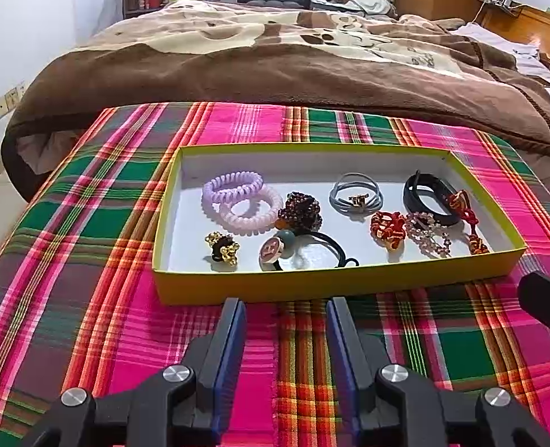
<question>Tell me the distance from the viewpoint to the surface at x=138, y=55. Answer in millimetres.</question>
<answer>~740 mm.</answer>
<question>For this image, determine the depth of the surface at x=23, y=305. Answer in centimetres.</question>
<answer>~19.7 cm.</answer>
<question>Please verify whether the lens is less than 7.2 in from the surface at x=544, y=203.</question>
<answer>No.</answer>
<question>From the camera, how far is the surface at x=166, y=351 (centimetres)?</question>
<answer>~18.9 cm.</answer>
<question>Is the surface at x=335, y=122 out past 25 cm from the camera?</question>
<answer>Yes.</answer>
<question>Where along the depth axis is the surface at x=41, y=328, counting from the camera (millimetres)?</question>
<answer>~187 mm.</answer>
